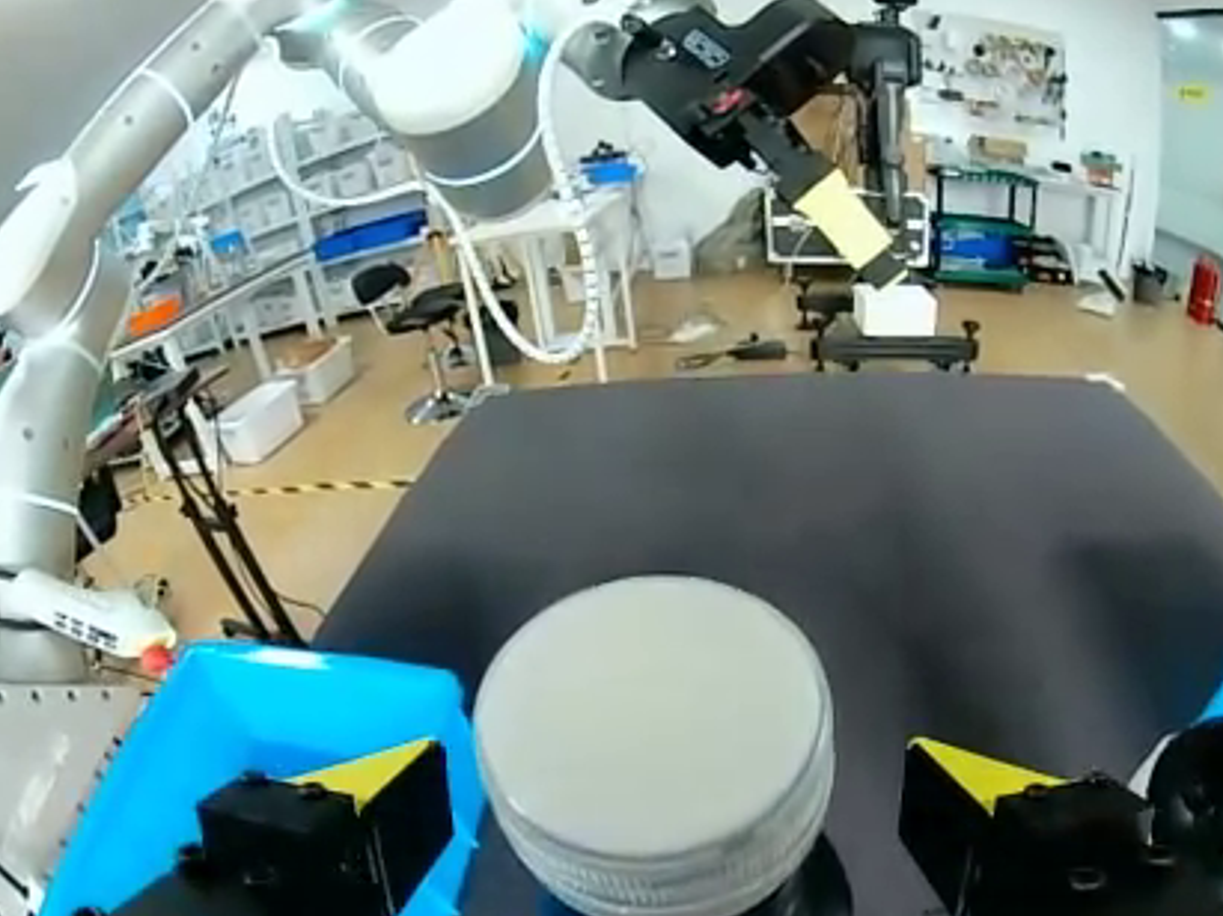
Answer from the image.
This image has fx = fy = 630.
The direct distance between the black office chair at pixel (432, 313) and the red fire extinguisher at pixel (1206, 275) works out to 4339mm.
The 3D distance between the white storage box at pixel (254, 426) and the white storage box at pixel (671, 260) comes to 2620mm.
